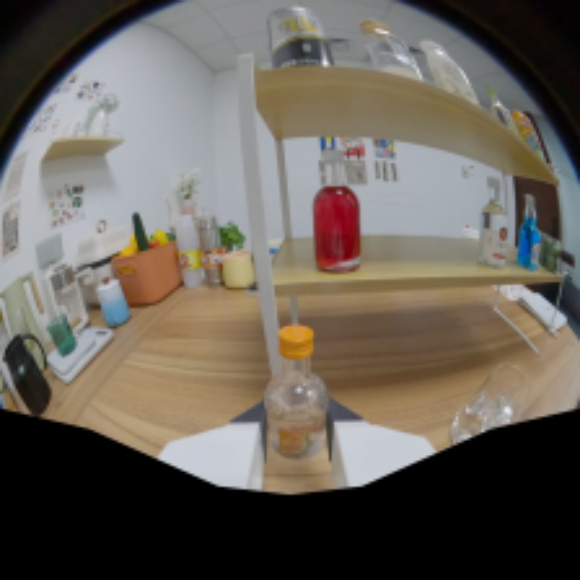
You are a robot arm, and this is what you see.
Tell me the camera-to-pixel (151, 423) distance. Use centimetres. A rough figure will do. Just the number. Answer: 21
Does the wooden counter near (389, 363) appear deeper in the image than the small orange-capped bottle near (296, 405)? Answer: yes
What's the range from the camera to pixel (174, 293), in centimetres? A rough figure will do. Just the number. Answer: 61
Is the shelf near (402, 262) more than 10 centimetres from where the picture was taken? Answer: yes
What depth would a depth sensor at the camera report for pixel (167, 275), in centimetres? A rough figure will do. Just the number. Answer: 58
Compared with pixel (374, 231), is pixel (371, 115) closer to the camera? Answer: yes
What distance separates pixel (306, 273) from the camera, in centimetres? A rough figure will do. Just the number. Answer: 18
